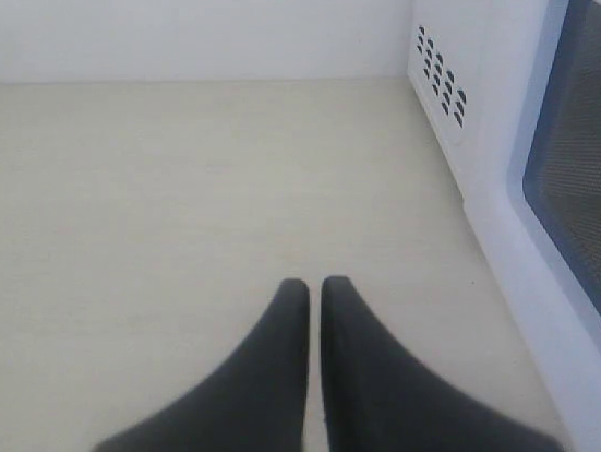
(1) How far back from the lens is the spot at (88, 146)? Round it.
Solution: ~53 centimetres
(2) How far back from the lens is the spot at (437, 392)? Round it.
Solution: ~7 centimetres
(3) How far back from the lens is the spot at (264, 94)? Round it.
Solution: ~62 centimetres
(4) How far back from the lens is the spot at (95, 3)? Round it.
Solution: ~59 centimetres
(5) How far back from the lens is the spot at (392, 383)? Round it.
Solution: ~7 centimetres
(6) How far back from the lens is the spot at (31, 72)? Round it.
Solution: ~64 centimetres
